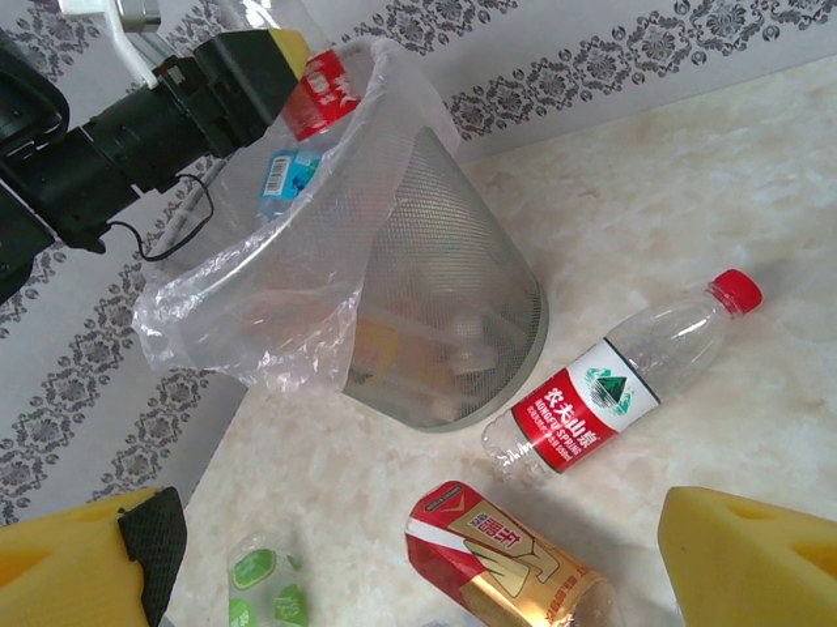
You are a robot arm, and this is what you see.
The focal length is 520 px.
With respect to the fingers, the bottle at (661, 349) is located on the right.
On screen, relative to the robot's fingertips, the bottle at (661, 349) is higher.
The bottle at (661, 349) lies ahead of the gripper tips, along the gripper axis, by 10in.
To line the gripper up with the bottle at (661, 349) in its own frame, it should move 7in to the right and 4in down.
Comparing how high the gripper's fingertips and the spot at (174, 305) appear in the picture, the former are lower.
